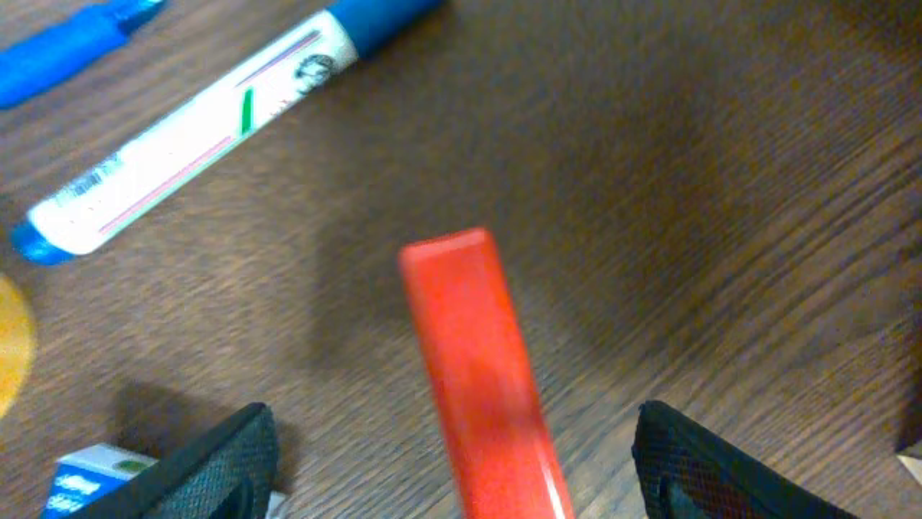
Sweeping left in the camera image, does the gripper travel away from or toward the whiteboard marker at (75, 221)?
toward
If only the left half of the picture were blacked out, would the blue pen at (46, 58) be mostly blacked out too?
yes
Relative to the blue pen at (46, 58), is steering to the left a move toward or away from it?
toward
